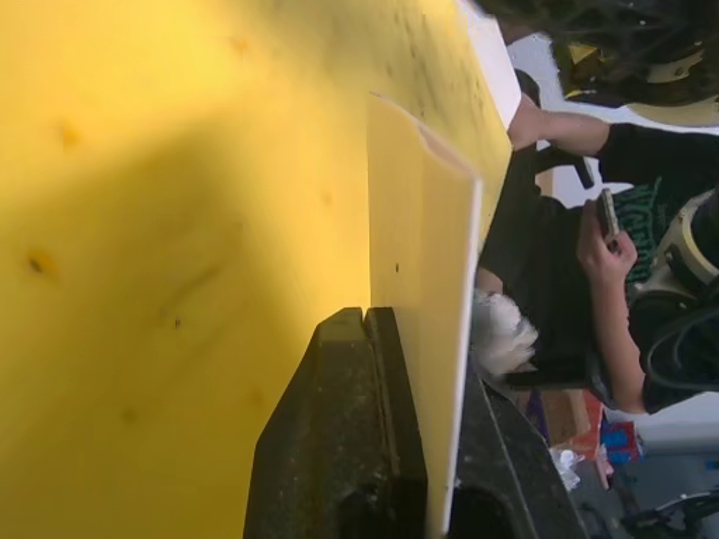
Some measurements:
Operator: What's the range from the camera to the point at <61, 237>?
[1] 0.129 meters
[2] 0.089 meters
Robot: [2] 0.089 meters
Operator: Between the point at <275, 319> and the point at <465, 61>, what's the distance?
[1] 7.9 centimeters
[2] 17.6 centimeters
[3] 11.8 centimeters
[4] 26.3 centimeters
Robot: [4] 26.3 centimeters
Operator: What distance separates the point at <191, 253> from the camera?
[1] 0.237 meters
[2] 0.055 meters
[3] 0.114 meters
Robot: [3] 0.114 meters
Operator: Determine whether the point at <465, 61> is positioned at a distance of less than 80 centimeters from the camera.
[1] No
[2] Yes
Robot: [2] Yes
